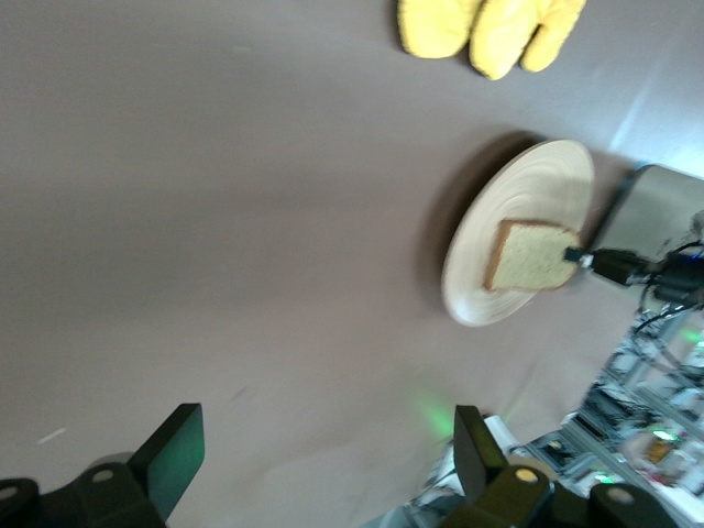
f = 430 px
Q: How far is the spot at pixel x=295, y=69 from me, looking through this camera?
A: Roughly 351 mm
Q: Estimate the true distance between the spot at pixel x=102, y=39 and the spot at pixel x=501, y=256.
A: Roughly 515 mm
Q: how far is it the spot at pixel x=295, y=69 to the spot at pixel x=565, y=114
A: Roughly 424 mm
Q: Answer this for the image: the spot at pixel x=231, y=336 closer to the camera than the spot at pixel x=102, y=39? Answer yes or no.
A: No
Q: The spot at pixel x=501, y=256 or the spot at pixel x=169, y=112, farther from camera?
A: The spot at pixel x=501, y=256
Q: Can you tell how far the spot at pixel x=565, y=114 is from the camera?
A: Roughly 593 mm
